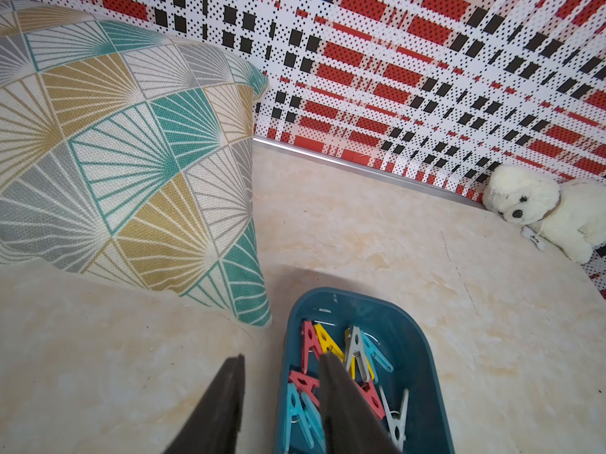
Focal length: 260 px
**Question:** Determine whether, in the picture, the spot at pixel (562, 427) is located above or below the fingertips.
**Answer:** Below

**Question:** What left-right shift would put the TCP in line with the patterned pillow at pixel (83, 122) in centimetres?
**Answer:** Left: 15.3 cm

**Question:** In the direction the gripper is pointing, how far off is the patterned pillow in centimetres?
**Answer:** About 15.0 cm

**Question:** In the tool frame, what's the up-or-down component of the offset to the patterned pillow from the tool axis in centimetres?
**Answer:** Up: 6.5 cm

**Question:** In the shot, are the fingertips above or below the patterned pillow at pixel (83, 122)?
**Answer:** Below

